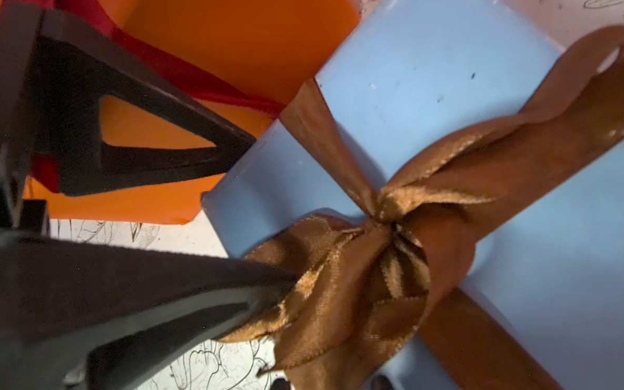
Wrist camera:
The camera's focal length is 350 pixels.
Estimate the camera's range to the red ribbon at (182, 67). Roughly is fine. Say it as you would aloud. one hundred sixty-five millimetres
How much distance separates the camera from the spot at (9, 262)? Roughly is fine. Say it as you would aloud. sixty-six millimetres
What's the depth to the spot at (107, 320)? Roughly is fine. Say it as you would aloud. seventy-two millimetres
Estimate, in the real 3D scene, the distance from the spot at (198, 284) to the red ribbon at (182, 67). Roughly is fine. Say it as you would aloud. one hundred ten millimetres
Depth order question: does the spot at (318, 133) come after the spot at (198, 284) going away from the camera? (Y/N) Y
What distance is the spot at (535, 373) from the camera at? Roughly is fine. Say it as you would aloud. eighty-nine millimetres
quick q: the spot at (144, 19) under 300 millimetres from the cam? (Y/N) Y
